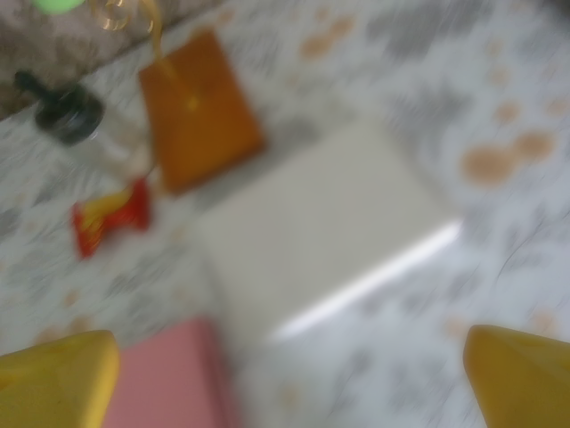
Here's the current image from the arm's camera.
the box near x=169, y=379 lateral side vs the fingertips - Left.
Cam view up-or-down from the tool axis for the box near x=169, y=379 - Down.
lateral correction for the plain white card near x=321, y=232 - Right.
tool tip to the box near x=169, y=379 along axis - 12 cm.
